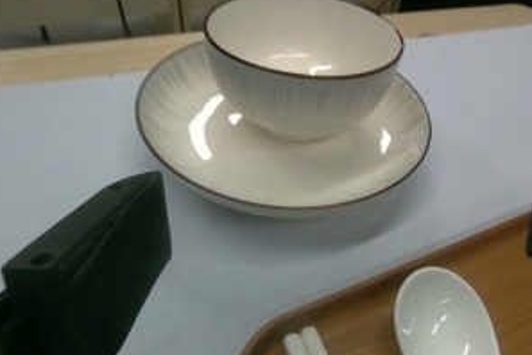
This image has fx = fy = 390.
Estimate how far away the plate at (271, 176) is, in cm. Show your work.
Actual size: about 16.3 cm
Edges: (136, 113), (422, 160)
Apparent size = sqrt((422 - 136)^2 + (160 - 113)^2) = 290 px
Depth = focal length * actual size / apparent size = 390 * 16.3 / 290 = 21.9 cm
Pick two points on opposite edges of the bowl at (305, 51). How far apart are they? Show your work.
Actual size: about 9.7 cm
Edges: (212, 67), (396, 67)
Apparent size = 396 - 212 = 184 px
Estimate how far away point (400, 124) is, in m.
0.259
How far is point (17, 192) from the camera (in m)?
0.206
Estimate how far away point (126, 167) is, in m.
0.228
